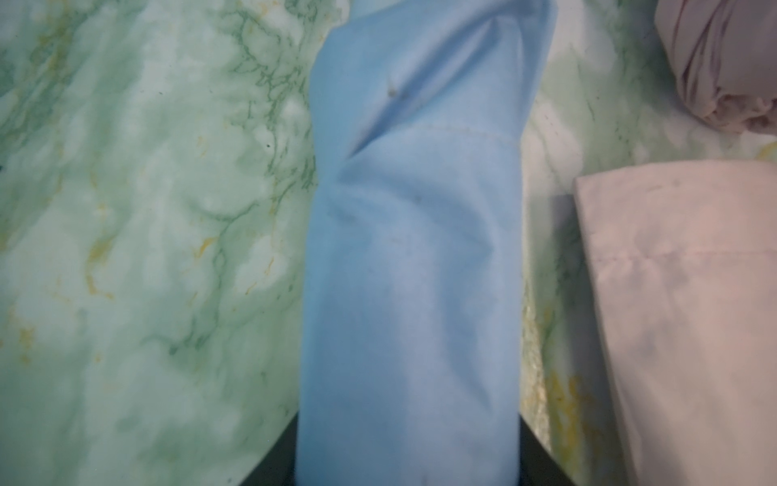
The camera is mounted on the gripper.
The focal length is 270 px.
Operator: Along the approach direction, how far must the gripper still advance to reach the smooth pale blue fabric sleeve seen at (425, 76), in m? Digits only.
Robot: 0.020
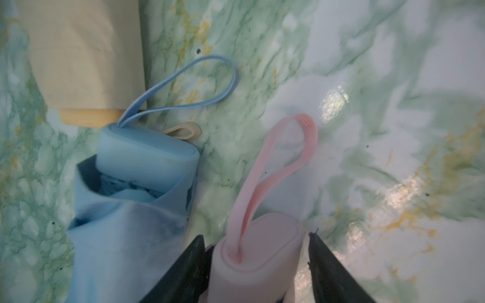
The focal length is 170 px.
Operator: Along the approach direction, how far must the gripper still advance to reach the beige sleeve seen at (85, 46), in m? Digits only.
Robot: 0.040
